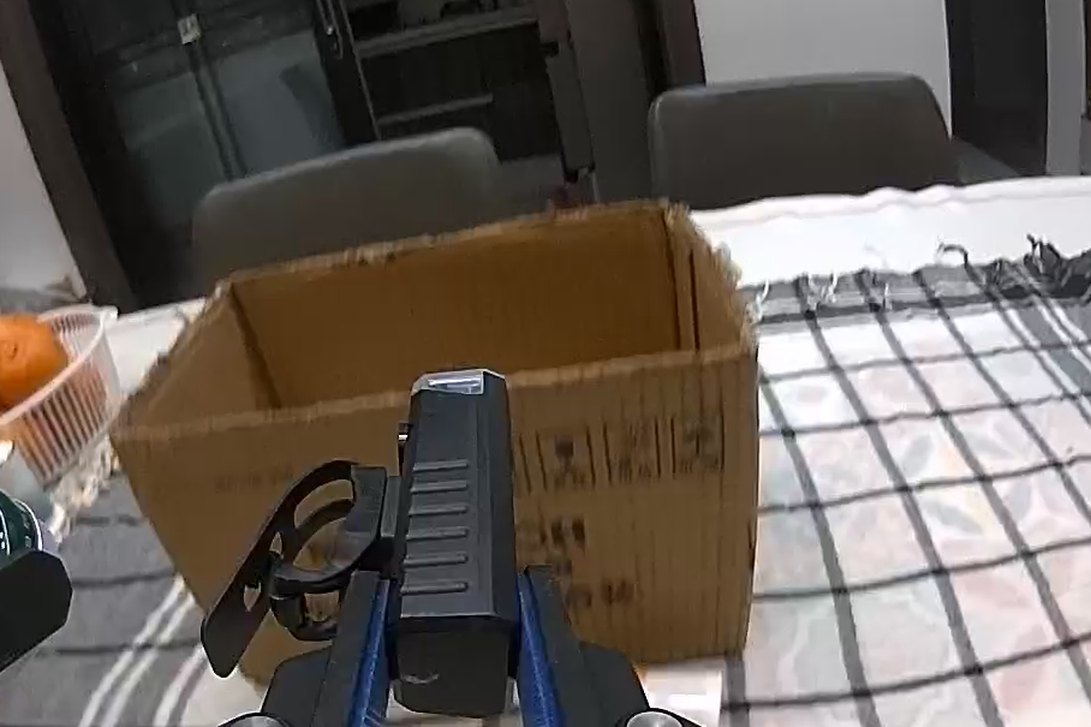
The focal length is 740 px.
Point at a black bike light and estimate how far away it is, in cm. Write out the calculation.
Location: (453, 536)
Opposite edges: (395, 541), (514, 544)
Size in the image = √((514 − 395)² + (544 − 541)²) = 119 px
True size ≈ 1.7 cm
Depth = focal length × true size ÷ size in the image = 740 × 1.7 ÷ 119 = 10.6 cm
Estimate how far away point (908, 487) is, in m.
0.334
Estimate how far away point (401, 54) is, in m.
3.178
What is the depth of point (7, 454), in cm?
45.4
